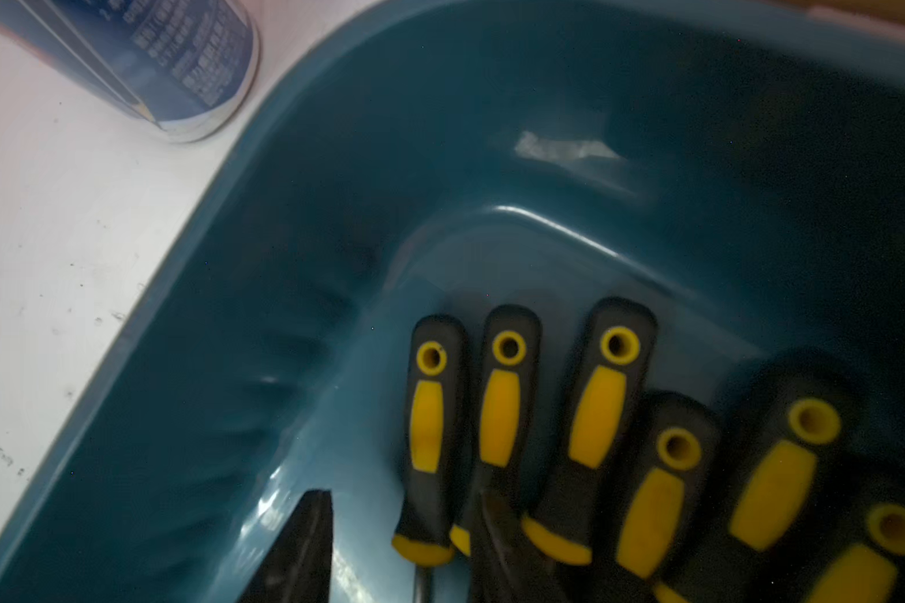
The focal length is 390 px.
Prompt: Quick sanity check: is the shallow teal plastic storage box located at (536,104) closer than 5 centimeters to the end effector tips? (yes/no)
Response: no

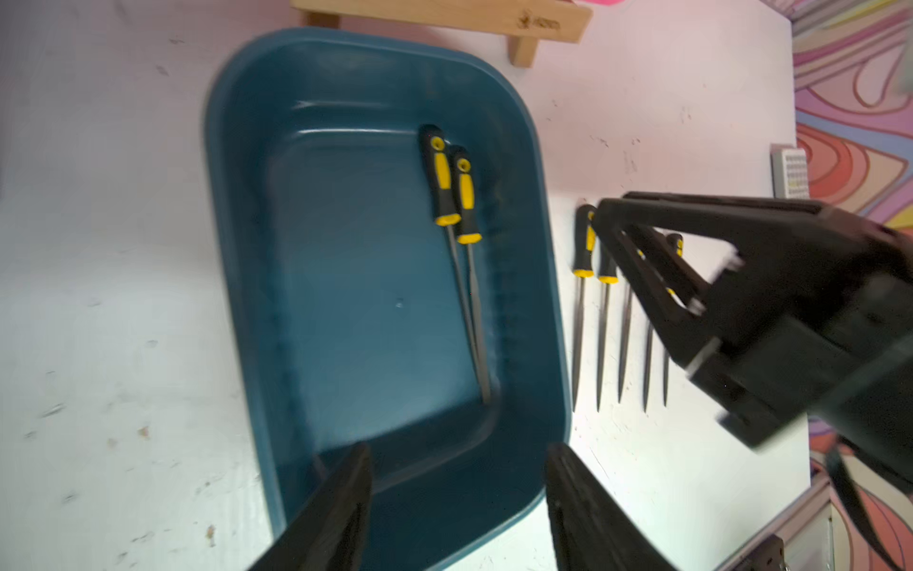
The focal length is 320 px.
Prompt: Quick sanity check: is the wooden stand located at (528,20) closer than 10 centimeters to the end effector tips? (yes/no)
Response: no

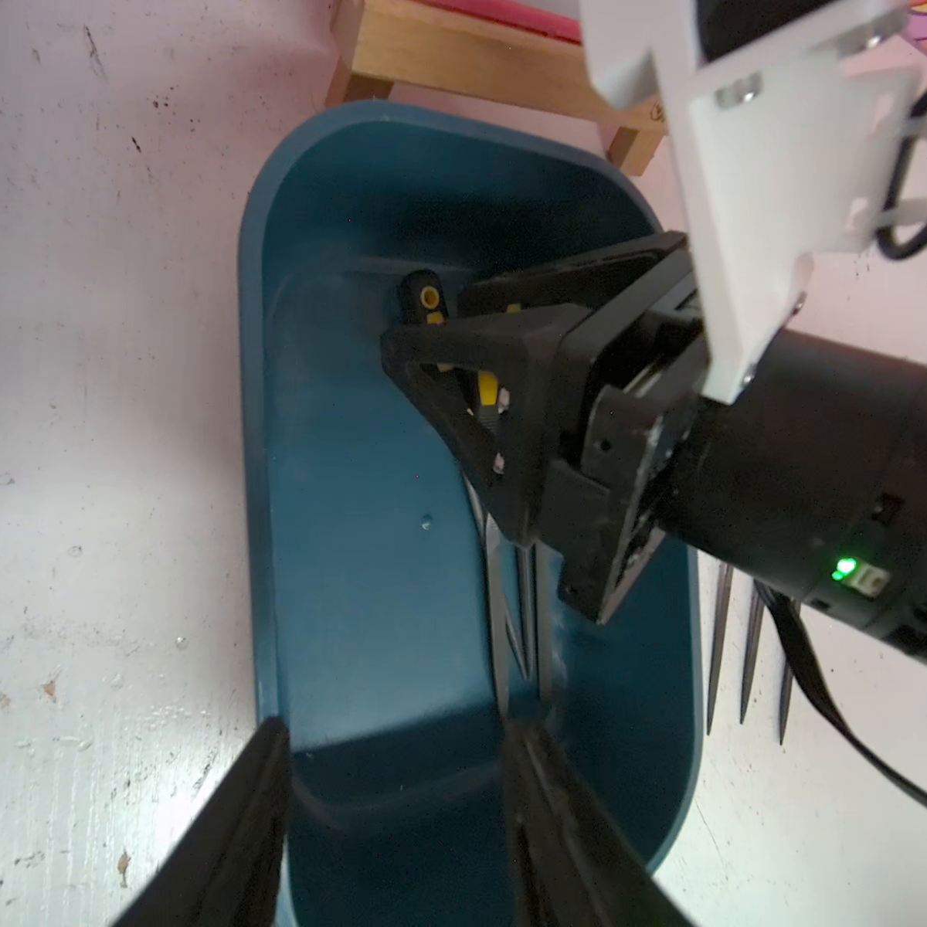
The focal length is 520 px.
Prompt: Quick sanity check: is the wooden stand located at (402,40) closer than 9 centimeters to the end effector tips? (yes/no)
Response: no

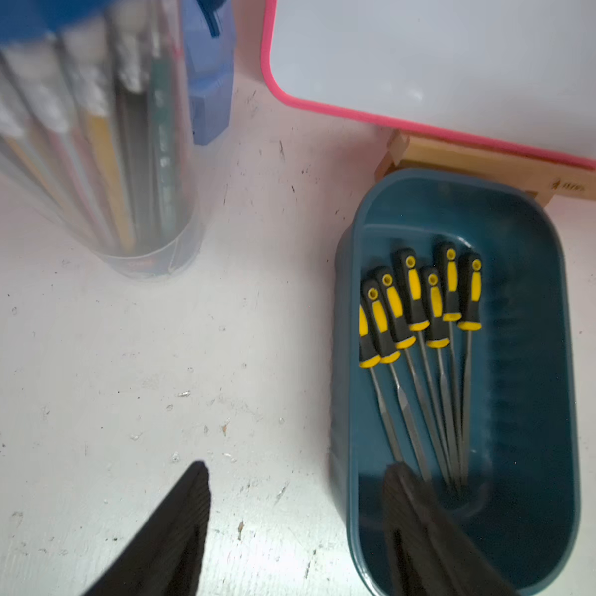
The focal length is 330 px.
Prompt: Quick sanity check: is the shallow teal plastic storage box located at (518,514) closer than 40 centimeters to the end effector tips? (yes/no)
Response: yes

